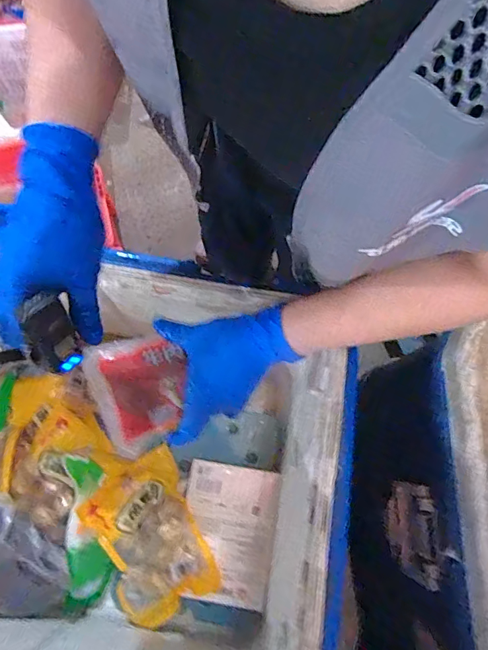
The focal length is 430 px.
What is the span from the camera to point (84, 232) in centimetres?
34.5

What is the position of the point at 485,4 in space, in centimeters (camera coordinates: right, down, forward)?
(7.5, -9.9, 13.4)

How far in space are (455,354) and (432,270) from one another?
167 millimetres

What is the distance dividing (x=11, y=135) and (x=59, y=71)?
1379mm

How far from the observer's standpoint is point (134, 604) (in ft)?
2.060

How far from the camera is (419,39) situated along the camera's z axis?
0.153 meters

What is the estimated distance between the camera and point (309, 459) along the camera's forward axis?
48.1 centimetres

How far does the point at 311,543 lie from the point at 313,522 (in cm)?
2.0

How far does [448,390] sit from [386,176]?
340mm

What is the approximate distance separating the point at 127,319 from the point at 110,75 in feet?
0.915

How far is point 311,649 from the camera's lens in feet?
1.356

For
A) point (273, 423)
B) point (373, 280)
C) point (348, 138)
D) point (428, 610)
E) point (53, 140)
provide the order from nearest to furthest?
point (348, 138)
point (53, 140)
point (373, 280)
point (428, 610)
point (273, 423)

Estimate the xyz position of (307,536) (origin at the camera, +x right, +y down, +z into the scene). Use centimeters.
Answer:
(6.6, 22.0, 45.0)

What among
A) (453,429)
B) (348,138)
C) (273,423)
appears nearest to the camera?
(348,138)

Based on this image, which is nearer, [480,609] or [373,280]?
[373,280]

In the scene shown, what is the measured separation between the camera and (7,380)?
70.5 cm

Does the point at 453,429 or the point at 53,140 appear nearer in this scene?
the point at 53,140

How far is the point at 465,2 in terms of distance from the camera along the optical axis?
13.7 centimetres

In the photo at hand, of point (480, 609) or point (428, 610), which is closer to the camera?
point (480, 609)

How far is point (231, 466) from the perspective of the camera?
703 mm

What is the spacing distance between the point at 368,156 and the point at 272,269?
301 millimetres

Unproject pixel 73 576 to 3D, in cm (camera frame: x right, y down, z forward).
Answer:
(-26.2, 38.7, 66.6)

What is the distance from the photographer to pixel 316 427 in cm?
47.9
